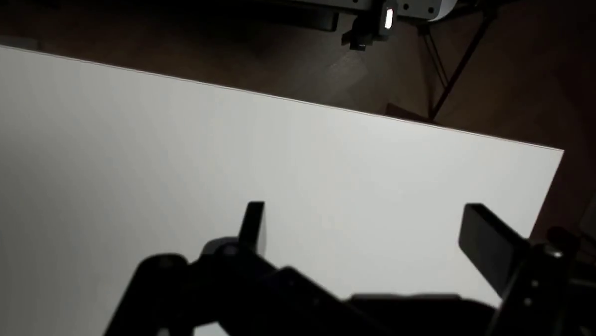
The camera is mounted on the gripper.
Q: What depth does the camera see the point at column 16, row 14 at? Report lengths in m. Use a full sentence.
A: Looking through the camera, the point at column 16, row 14 is about 1.218 metres away.
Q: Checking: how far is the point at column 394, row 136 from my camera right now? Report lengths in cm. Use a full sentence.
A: The distance from the camera to the point at column 394, row 136 is 51.4 centimetres.
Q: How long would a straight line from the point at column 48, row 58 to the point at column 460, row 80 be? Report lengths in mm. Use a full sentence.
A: From the point at column 48, row 58 to the point at column 460, row 80 it is 1358 millimetres.
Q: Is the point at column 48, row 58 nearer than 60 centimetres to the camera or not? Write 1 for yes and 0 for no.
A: 1
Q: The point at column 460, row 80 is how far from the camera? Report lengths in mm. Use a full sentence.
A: The point at column 460, row 80 sits 1417 millimetres from the camera.
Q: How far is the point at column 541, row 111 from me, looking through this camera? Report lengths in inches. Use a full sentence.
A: From the lens, the point at column 541, row 111 is about 58.3 inches away.
